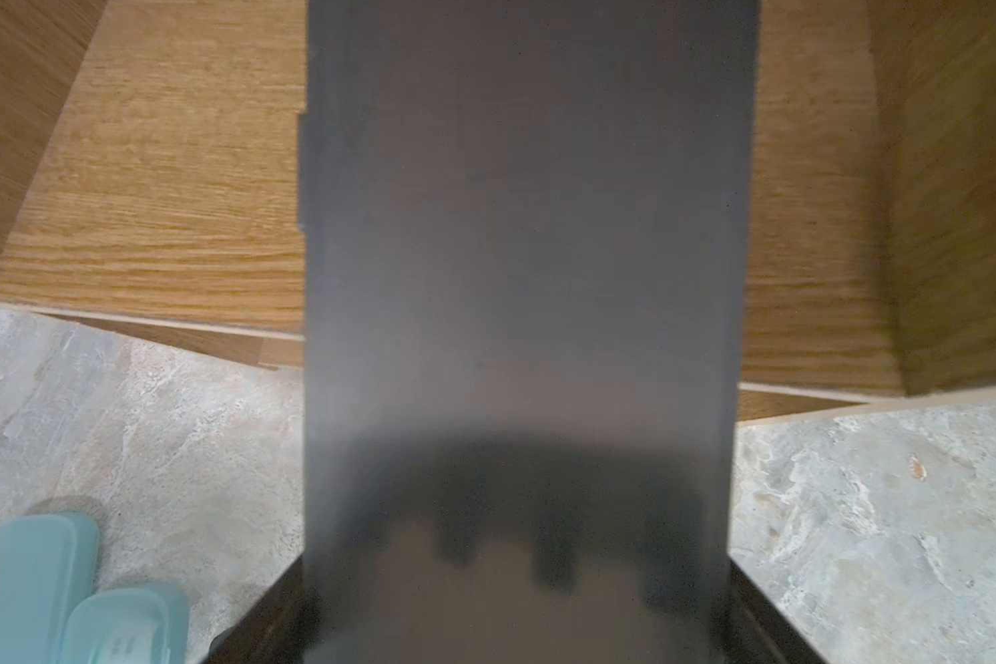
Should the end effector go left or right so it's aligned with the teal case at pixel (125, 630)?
Left.
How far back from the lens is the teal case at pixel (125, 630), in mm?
About 294 millimeters.
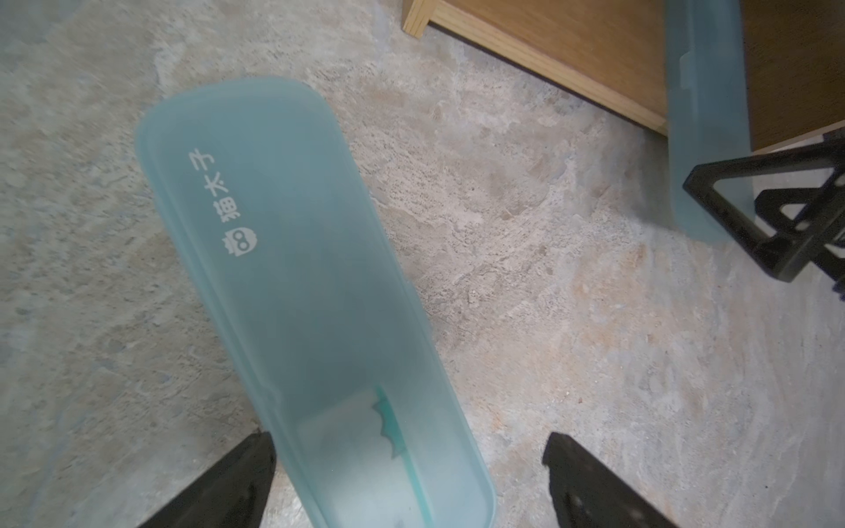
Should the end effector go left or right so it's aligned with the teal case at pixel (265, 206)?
Left.
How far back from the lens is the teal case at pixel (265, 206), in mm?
About 119 millimeters.
